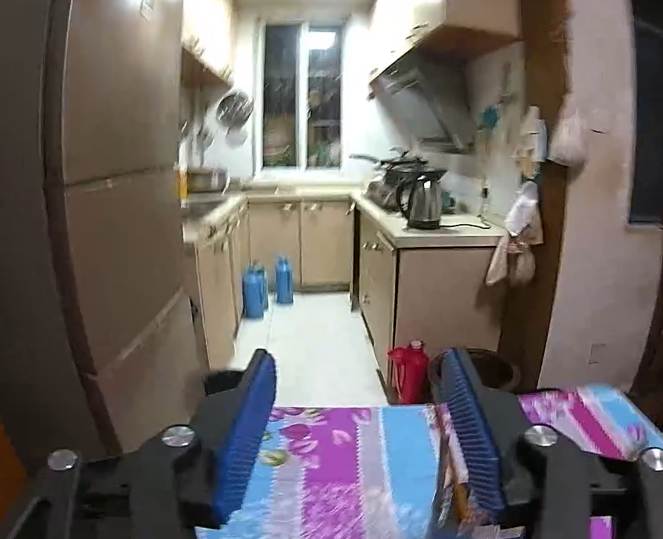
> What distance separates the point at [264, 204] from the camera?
I'd estimate 3.03 metres.
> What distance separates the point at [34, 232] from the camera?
I'd estimate 0.60 metres.
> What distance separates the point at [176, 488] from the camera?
I'd estimate 0.07 metres.
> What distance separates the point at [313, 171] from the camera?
I'd estimate 3.48 metres.
